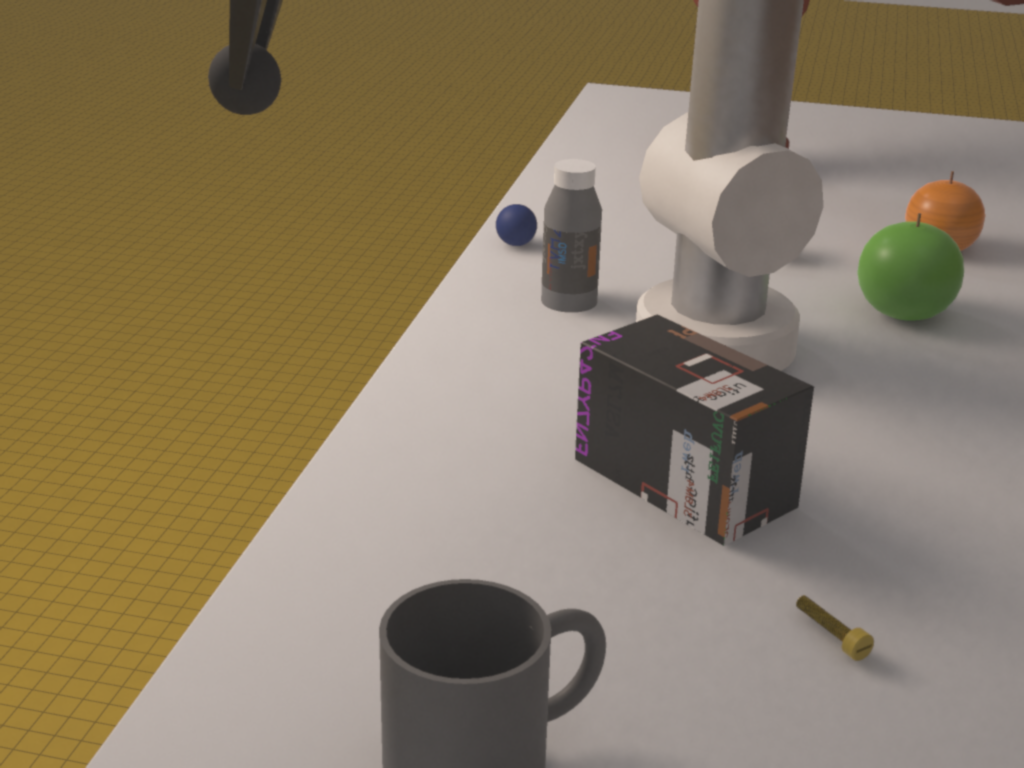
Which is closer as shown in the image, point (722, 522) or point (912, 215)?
point (722, 522)

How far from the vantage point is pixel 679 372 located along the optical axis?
83.4 centimetres

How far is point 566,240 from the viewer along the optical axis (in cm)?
107.3

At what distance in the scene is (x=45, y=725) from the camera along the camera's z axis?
1716mm

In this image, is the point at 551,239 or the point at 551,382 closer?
the point at 551,382

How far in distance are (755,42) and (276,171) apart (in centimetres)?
264.5

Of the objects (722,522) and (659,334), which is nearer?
(722,522)

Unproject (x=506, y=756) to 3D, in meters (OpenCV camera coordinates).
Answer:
(-0.002, 0.154, 0.610)

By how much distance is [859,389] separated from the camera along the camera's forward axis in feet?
3.276

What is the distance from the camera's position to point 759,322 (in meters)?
1.008

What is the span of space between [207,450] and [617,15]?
10.005 feet

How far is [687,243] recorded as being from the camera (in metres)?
0.992

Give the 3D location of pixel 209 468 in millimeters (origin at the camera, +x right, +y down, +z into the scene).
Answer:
(-461, 129, 2241)

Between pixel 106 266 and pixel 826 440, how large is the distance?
2247 millimetres

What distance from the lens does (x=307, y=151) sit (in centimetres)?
358.3

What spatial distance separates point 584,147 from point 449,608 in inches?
34.15

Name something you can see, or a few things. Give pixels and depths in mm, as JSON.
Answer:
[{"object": "mug", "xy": [474, 648], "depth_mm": 664}, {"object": "box", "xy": [692, 426], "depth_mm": 814}]

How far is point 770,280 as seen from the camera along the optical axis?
3.813 ft
